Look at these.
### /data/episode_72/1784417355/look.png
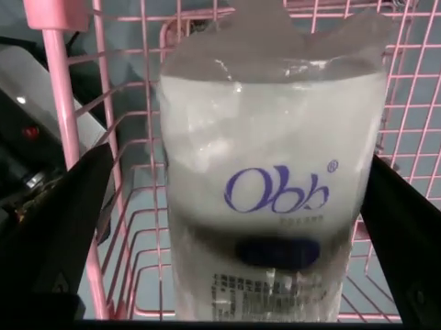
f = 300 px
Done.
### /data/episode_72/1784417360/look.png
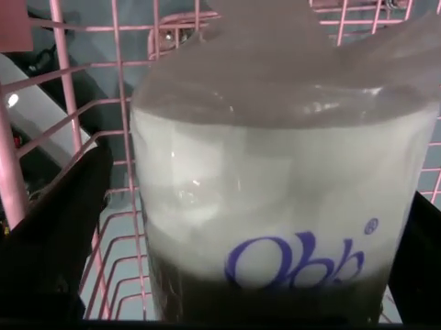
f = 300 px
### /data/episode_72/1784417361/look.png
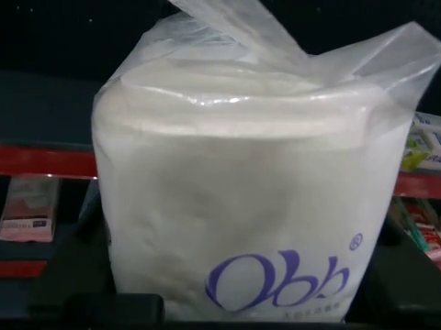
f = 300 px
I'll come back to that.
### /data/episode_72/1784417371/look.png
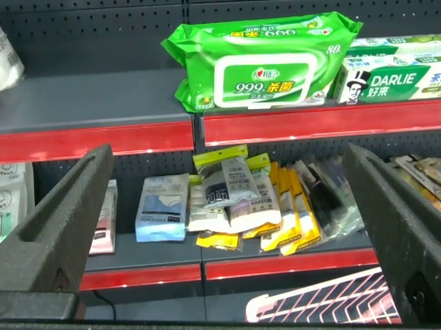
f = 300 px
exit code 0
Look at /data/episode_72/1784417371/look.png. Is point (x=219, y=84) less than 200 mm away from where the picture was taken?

No.

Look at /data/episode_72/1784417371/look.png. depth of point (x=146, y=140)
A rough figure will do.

384 mm.

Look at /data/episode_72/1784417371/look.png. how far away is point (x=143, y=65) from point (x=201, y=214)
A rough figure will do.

374 mm.

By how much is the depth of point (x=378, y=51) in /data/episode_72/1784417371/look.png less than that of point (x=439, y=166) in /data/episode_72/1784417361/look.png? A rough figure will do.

96 mm.

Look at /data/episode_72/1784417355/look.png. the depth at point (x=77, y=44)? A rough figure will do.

657 mm.

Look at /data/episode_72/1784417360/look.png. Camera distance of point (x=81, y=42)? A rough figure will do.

640 mm.

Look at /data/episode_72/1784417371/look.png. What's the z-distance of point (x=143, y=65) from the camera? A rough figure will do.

483 mm.

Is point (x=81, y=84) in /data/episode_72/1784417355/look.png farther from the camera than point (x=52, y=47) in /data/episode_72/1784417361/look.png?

Yes.

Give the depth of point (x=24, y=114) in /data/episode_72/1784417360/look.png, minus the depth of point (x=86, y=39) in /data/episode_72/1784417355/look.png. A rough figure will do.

-113 mm.

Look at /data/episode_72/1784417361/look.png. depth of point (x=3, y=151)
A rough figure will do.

344 mm.

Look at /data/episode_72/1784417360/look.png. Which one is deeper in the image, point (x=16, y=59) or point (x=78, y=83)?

Point (x=78, y=83).

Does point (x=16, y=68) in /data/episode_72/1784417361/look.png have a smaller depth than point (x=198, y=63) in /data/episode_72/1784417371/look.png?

No.

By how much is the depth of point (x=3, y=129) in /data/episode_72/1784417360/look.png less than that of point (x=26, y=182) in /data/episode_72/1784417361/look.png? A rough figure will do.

601 mm.

